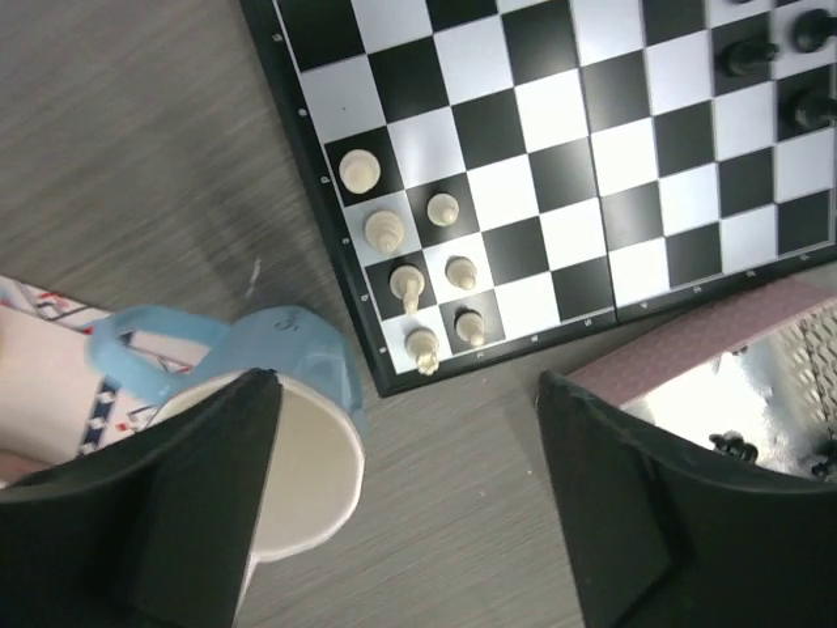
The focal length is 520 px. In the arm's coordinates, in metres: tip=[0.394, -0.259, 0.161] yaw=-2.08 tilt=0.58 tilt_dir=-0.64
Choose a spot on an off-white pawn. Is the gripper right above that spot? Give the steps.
Off-white pawn: at (385, 228)
Spot straight below the gripper: (389, 280)
Gap right in the image ~ -0.001 m
Gap up in the image ~ 0.027 m
Image right, in the arm's axes = (cos(yaw), sin(yaw)) = (cos(-2.08), sin(-2.08)) = (-0.487, -0.873)
Image up, in the arm's axes = (-sin(yaw), cos(yaw)) = (0.873, -0.487)
Move = gap right * image right + gap up * image up = -0.001 * (-0.487, -0.873) + 0.027 * (0.873, -0.487) = (0.024, -0.012) m
New position = tip + move = (0.394, -0.259) + (0.024, -0.012) = (0.418, -0.271) m
Length of the move = sqrt(0.024**2 + (-0.012)**2) = 0.027 m
Lined up (within 0.02 m)? 0.027 >= 0.02, so no
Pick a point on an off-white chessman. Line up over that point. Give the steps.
Off-white chessman: at (423, 343)
Spot straight below the gripper: (389, 280)
Gap right in the image ~ 0.018 m
Gap up in the image ~ -0.035 m
Image right, in the arm's axes = (cos(yaw), sin(yaw)) = (cos(-2.08), sin(-2.08)) = (-0.487, -0.873)
Image up, in the arm's axes = (-sin(yaw), cos(yaw)) = (0.873, -0.487)
Move = gap right * image right + gap up * image up = 0.018 * (-0.487, -0.873) + (-0.035) * (0.873, -0.487) = (-0.039, 0.001) m
New position = tip + move = (0.394, -0.259) + (-0.039, 0.001) = (0.355, -0.258) m
Length of the move = sqrt((-0.039)**2 + 0.001**2) = 0.039 m
Lined up before moving (within 0.02 m)? 0.039 >= 0.02, so no
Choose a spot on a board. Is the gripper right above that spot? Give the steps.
Board: at (632, 182)
Spot straight below the gripper: (389, 280)
Gap right in the image ~ 0.126 m
Gap up in the image ~ 0.050 m
Image right, in the arm's axes = (cos(yaw), sin(yaw)) = (cos(-2.08), sin(-2.08)) = (-0.487, -0.873)
Image up, in the arm's axes = (-sin(yaw), cos(yaw)) = (0.873, -0.487)
Move = gap right * image right + gap up * image up = 0.126 * (-0.487, -0.873) + 0.050 * (0.873, -0.487) = (-0.018, -0.134) m
New position = tip + move = (0.394, -0.259) + (-0.018, -0.134) = (0.376, -0.393) m
Length of the move = sqrt((-0.018)**2 + (-0.134)**2) = 0.135 m
Lined up (within 0.02 m)? 0.135 >= 0.02, so no
